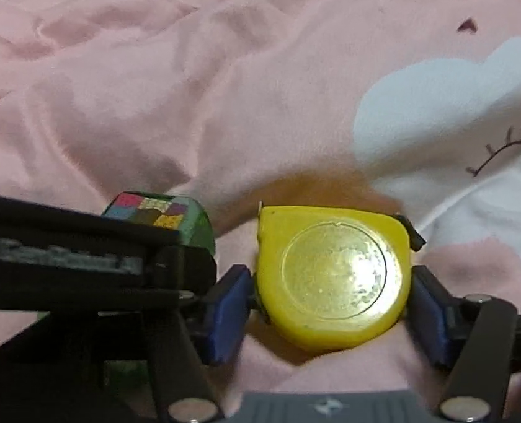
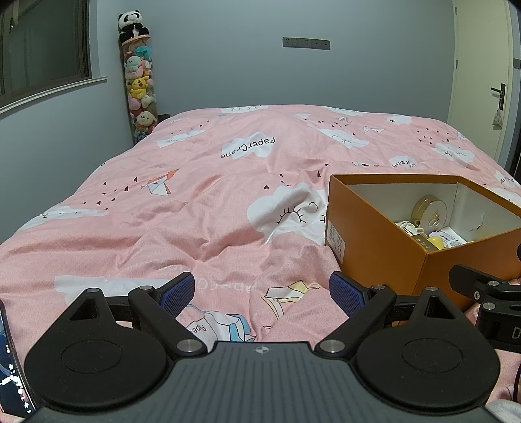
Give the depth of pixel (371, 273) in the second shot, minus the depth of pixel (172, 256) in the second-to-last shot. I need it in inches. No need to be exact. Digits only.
5

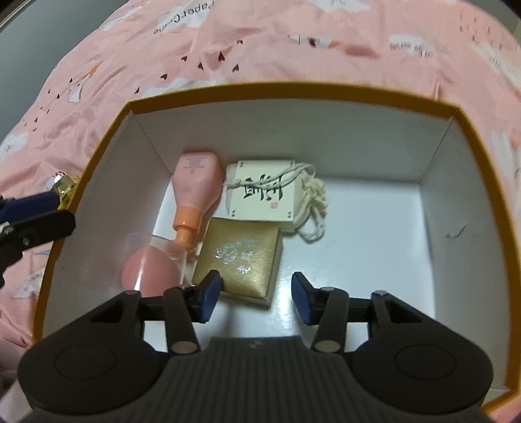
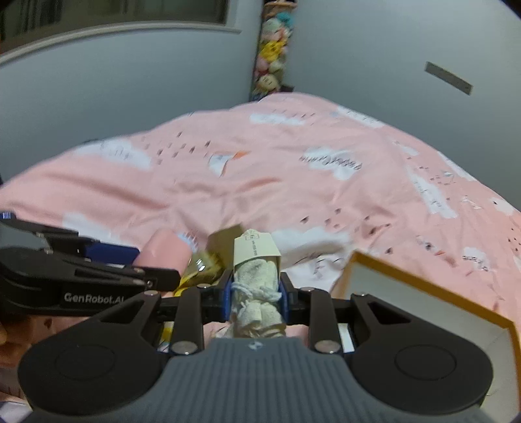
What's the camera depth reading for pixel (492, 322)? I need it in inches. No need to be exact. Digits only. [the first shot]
3

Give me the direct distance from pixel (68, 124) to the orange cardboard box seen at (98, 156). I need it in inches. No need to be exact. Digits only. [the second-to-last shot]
13

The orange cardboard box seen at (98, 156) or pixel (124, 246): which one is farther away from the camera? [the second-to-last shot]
pixel (124, 246)

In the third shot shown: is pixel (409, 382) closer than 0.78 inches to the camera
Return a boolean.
false

